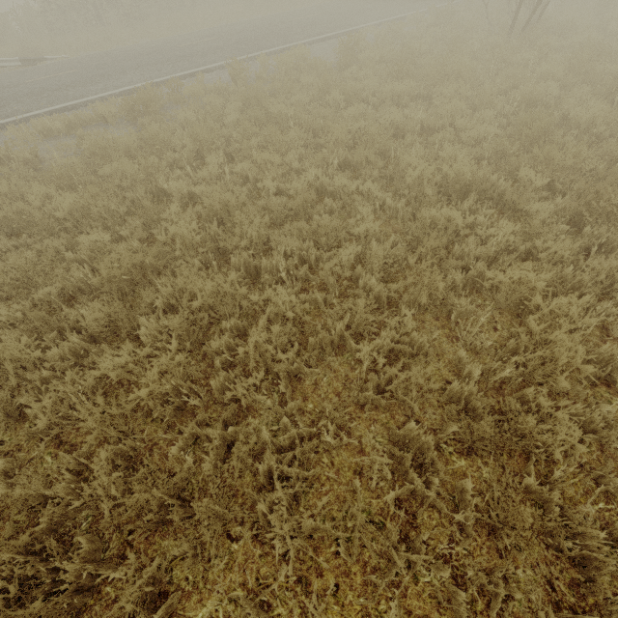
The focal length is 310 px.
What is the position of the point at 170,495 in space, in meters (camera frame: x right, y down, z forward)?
(-1.19, 1.61, 2.66)

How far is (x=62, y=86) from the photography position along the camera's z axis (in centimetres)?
1040

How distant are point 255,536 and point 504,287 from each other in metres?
3.59

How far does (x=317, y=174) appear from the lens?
5.52 m

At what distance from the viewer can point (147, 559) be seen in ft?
8.20

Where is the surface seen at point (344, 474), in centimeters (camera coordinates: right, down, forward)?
(32, 149, 278)

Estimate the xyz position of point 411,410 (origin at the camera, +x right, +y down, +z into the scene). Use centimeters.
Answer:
(103, 102, 310)

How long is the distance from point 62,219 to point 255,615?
6.51 metres

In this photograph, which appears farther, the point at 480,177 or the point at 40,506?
the point at 480,177

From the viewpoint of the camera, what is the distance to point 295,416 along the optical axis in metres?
3.12

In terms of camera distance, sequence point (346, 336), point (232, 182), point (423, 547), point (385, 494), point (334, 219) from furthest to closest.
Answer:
point (232, 182), point (334, 219), point (346, 336), point (385, 494), point (423, 547)

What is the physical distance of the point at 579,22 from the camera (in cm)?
1027

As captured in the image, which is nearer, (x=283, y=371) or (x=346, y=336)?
(x=283, y=371)

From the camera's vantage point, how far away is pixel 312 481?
2.77m

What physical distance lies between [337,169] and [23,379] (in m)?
5.77

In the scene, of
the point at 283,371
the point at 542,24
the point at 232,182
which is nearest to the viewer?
the point at 283,371

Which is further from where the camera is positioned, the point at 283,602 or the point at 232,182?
the point at 232,182

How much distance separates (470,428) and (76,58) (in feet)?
64.6

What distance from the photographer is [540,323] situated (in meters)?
3.20

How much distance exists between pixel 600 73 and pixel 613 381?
9159 mm

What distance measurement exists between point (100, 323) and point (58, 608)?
8.22 feet

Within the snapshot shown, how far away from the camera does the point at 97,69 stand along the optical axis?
37.8 feet

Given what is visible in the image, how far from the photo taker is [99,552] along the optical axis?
2523 mm
